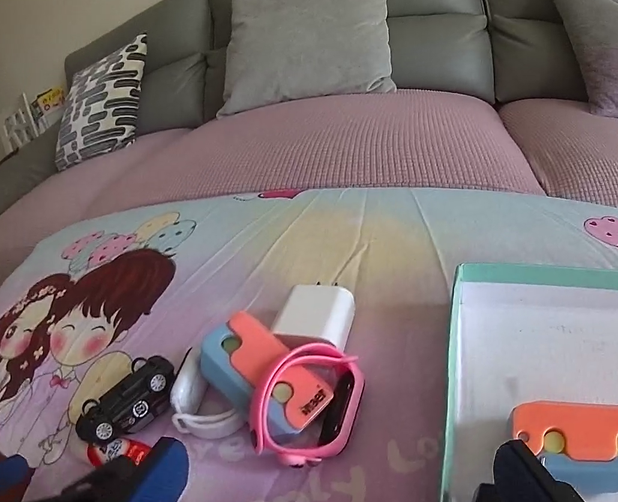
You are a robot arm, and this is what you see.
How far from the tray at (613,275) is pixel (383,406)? roughly 0.16 m
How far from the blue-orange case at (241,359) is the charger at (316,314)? roughly 0.05 m
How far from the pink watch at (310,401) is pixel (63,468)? roughly 0.18 m
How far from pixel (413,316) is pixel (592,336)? roughly 0.12 m
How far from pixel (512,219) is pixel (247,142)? roughly 0.45 m
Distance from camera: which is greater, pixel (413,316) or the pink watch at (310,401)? pixel (413,316)
